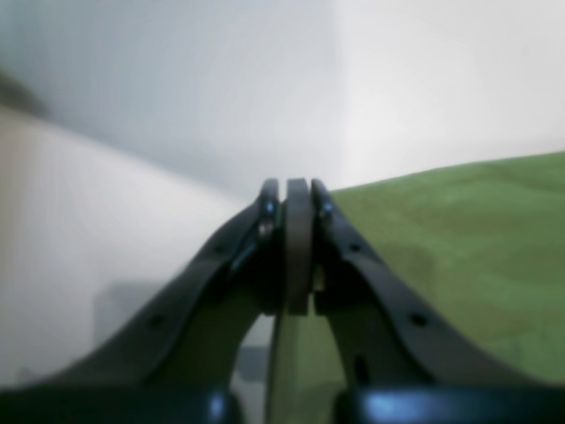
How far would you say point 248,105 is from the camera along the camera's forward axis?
0.624ft

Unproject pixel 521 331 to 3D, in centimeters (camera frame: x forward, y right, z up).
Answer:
(17.7, 13.6, -6.8)

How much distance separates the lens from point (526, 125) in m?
0.191

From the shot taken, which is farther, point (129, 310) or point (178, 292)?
point (129, 310)

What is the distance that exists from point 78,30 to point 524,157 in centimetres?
27.7

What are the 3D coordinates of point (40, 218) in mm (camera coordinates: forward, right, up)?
(190, -142, -4)

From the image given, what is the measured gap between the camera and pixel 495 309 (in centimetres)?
17.9

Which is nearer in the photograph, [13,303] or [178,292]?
[178,292]

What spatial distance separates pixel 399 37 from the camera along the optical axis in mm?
190

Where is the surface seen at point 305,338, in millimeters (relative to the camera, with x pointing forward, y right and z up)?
(174, 13, -69)

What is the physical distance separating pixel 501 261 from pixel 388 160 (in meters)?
0.088

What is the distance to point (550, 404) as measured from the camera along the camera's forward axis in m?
0.042

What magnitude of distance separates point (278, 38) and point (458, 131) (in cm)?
12.1

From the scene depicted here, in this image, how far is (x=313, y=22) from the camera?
18.9 centimetres

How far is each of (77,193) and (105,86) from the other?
65mm

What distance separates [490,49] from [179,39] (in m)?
0.187

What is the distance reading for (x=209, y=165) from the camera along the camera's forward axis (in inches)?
7.52

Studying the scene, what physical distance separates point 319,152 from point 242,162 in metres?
0.046

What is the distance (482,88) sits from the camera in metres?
0.191

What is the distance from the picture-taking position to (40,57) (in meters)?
0.188
